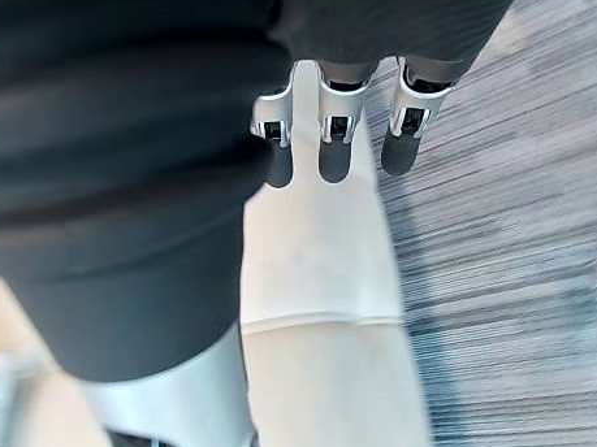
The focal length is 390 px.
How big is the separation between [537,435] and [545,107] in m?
0.436

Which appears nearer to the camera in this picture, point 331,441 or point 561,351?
point 331,441

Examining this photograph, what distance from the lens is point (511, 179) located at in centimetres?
54.8

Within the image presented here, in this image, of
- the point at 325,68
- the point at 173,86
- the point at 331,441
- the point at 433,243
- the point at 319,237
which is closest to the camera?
the point at 173,86

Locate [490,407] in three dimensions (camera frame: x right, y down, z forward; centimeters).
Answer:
(26.1, 24.9, 54.0)

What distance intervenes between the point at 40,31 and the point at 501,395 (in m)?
0.630

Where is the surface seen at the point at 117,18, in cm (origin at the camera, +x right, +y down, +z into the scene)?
(-1.9, -2.2, 4.2)

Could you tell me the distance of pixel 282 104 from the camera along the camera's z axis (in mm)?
136

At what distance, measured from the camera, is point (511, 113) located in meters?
0.558

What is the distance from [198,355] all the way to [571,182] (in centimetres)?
58.8

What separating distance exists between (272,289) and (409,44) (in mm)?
255

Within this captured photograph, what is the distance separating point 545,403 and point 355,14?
1.972 ft

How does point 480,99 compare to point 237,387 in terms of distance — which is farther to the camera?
point 480,99

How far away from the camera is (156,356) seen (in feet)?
0.200

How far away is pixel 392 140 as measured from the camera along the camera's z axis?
16.2cm

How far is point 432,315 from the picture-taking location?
58.4 centimetres

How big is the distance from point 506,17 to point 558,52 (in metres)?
0.096

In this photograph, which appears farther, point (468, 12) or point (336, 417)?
point (336, 417)

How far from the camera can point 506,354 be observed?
0.535 meters

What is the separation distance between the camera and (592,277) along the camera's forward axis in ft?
1.617

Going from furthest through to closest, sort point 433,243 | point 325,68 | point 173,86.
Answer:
point 433,243 → point 325,68 → point 173,86

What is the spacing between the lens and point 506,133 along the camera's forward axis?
0.559 m

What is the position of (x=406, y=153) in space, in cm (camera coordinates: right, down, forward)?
(4.7, -3.0, 16.9)
